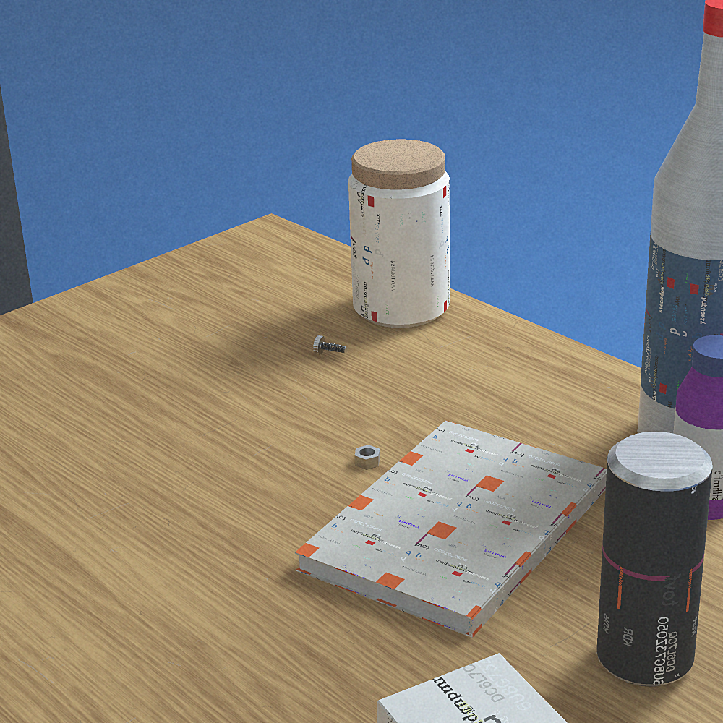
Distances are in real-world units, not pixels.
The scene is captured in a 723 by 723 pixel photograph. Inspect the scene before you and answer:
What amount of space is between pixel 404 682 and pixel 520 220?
93.45 inches

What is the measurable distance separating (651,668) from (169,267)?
2.115 feet

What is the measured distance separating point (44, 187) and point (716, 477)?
265.3cm

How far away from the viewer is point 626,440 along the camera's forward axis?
0.786 metres

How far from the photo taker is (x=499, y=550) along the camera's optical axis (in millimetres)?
908

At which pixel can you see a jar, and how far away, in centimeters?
[400, 233], 115.1 centimeters

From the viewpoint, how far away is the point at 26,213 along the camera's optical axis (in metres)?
3.251

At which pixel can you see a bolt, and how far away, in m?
(328,346), 1.155 m

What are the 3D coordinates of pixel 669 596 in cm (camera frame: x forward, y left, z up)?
(78.4, -16.0, -12.2)

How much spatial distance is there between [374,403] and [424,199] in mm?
165

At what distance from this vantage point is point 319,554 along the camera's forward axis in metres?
0.910

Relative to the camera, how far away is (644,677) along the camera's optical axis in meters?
0.811

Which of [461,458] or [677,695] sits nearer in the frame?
[677,695]

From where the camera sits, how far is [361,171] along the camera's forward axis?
114.5 centimetres

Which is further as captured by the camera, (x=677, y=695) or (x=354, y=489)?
(x=354, y=489)

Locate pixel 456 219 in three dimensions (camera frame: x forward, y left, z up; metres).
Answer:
(3.151, -0.198, 0.296)

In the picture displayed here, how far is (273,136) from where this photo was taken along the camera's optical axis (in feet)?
11.890

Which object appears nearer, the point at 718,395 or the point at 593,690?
the point at 593,690

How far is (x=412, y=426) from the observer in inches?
41.88
